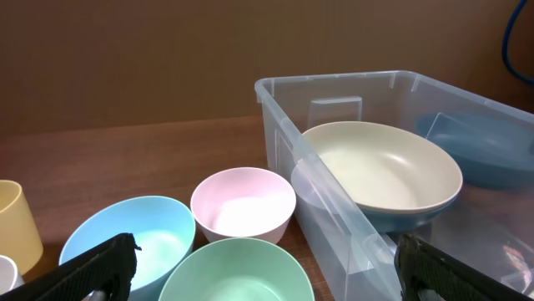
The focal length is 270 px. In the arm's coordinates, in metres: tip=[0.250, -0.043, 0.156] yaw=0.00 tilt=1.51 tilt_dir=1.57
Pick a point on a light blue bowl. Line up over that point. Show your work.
Light blue bowl: at (154, 217)
Spot straight below the gripper: below the image
Offset right in the image: about -0.129 m
Offset up in the image: about 0.168 m
Image right, in the arm's axes = (cos(yaw), sin(yaw)) = (cos(0.00), sin(0.00)) = (1.000, 0.000)
Image up, in the arm's axes = (-sin(yaw), cos(yaw)) = (0.000, 1.000)
Move = offset right * image right + offset up * image up = -0.129 * (1.000, 0.000) + 0.168 * (0.000, 1.000) = (-0.129, 0.168) m
Goal = tip + move = (0.250, -0.043) + (-0.129, 0.168) = (0.121, 0.125) m
Distance to move = sqrt((-0.129)^2 + 0.168^2) = 0.212 m
Lined up already (within 0.02 m)? 0.212 >= 0.02, so no
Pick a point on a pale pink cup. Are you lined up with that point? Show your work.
Pale pink cup: at (244, 200)
Spot straight below the gripper: below the image
Offset right in the image: about -0.029 m
Offset up in the image: about 0.214 m
Image right, in the arm's axes = (cos(yaw), sin(yaw)) = (cos(0.00), sin(0.00)) = (1.000, 0.000)
Image up, in the arm's axes = (-sin(yaw), cos(yaw)) = (0.000, 1.000)
Move = offset right * image right + offset up * image up = -0.029 * (1.000, 0.000) + 0.214 * (0.000, 1.000) = (-0.029, 0.214) m
Goal = tip + move = (0.250, -0.043) + (-0.029, 0.214) = (0.221, 0.171) m
Distance to move = sqrt((-0.029)^2 + 0.214^2) = 0.216 m
Lined up (within 0.02 m)? 0.216 >= 0.02, so no
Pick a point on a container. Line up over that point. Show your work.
Container: at (392, 99)
Spot straight below the gripper: below the image
Offset right in the image: about 0.218 m
Offset up in the image: about 0.385 m
Image right, in the arm's axes = (cos(yaw), sin(yaw)) = (cos(0.00), sin(0.00)) = (1.000, 0.000)
Image up, in the arm's axes = (-sin(yaw), cos(yaw)) = (0.000, 1.000)
Move = offset right * image right + offset up * image up = 0.218 * (1.000, 0.000) + 0.385 * (0.000, 1.000) = (0.218, 0.385) m
Goal = tip + move = (0.250, -0.043) + (0.218, 0.385) = (0.468, 0.342) m
Distance to move = sqrt(0.218^2 + 0.385^2) = 0.442 m
Lined up already (within 0.02 m)? 0.442 >= 0.02, so no
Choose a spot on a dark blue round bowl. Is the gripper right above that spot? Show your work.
Dark blue round bowl: at (488, 145)
Spot straight below the gripper: below the image
Offset right in the image: about 0.282 m
Offset up in the image: about 0.232 m
Image right, in the arm's axes = (cos(yaw), sin(yaw)) = (cos(0.00), sin(0.00)) = (1.000, 0.000)
Image up, in the arm's axes = (-sin(yaw), cos(yaw)) = (0.000, 1.000)
Move = offset right * image right + offset up * image up = 0.282 * (1.000, 0.000) + 0.232 * (0.000, 1.000) = (0.282, 0.232) m
Goal = tip + move = (0.250, -0.043) + (0.282, 0.232) = (0.532, 0.189) m
Distance to move = sqrt(0.282^2 + 0.232^2) = 0.365 m
Lined up (within 0.02 m)? 0.365 >= 0.02, so no
